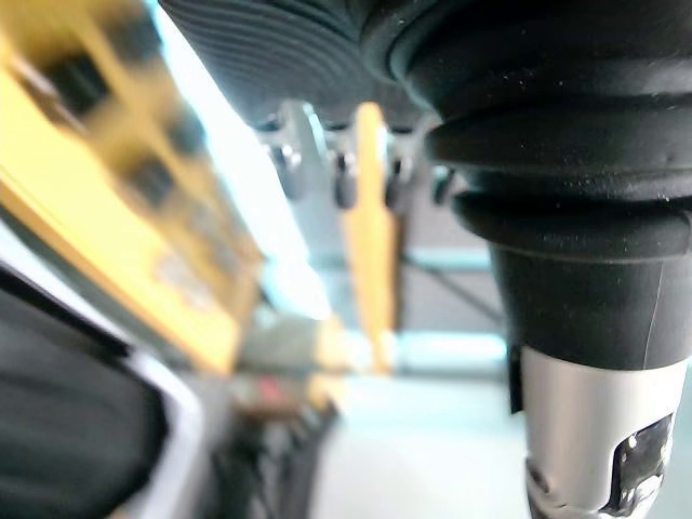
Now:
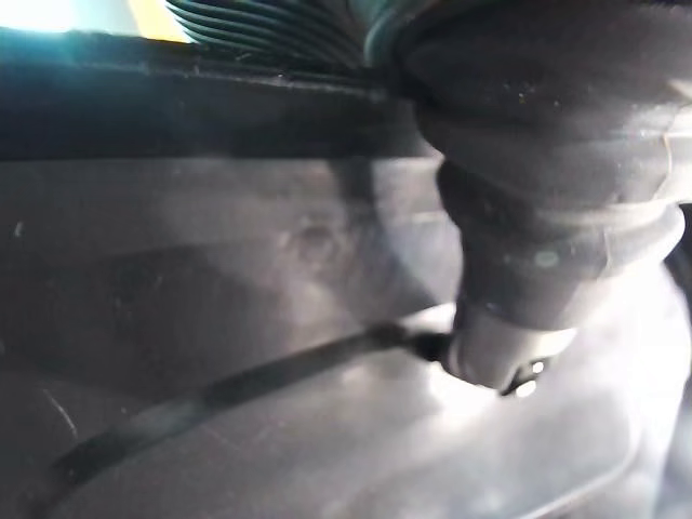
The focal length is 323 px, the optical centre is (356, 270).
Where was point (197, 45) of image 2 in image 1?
moved
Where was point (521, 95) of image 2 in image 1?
on the gripper
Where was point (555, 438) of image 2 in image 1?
out of view
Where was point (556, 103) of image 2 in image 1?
on the gripper
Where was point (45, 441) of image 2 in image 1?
out of view
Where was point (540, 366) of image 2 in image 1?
on the gripper
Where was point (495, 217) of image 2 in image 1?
on the gripper
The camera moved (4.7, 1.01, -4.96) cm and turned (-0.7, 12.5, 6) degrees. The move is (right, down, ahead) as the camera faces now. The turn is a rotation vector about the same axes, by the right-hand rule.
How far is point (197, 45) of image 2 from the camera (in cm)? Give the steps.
Match in image 1: it moved, so can't triangulate
Depth ≈ 5.6 cm
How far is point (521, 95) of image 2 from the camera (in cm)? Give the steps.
Match in image 1: it moves with the camera, so can't triangulate
Depth ≈ 4.5 cm
